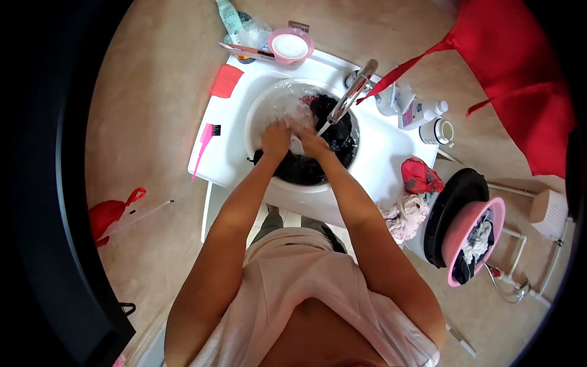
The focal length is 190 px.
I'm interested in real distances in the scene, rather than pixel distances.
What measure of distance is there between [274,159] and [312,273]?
0.294m

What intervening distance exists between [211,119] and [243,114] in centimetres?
10.4

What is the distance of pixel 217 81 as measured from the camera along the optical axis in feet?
1.656

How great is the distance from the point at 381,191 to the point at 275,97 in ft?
1.697

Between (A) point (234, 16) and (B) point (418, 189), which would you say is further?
(B) point (418, 189)

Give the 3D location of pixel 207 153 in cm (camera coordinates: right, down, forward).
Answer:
(-27.1, -6.2, 54.5)

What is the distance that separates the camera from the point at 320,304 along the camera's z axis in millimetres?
248

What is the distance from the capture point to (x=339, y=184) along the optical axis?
41.8 centimetres

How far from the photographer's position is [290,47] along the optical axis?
400 millimetres

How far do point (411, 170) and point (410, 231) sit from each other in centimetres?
20.5

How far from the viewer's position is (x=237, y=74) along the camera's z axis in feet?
1.698

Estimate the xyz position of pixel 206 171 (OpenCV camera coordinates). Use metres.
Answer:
(-0.278, -0.006, 0.551)

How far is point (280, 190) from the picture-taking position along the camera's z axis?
20.97 inches

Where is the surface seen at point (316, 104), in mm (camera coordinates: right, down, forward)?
(71, -216, 561)

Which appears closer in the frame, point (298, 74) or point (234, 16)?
point (234, 16)

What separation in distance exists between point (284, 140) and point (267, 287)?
37.4cm

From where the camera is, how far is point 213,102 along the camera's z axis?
52.5 centimetres

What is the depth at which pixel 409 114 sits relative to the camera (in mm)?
478

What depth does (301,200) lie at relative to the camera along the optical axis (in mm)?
531

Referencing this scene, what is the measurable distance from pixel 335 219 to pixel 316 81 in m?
0.418
